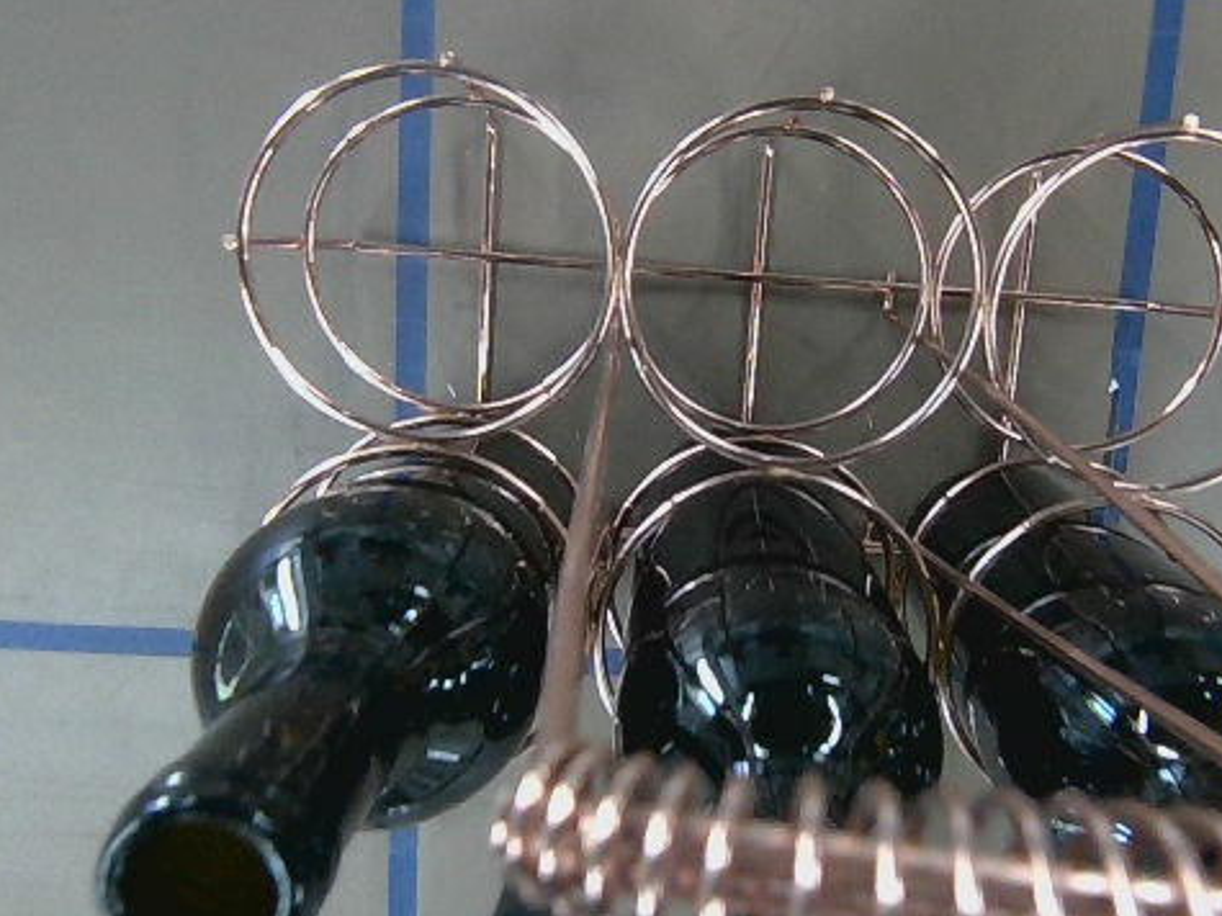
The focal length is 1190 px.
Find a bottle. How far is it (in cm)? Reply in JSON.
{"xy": [371, 629], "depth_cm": 21.9}
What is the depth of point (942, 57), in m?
0.377
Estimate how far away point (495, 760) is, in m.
0.246
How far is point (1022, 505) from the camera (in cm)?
33.7
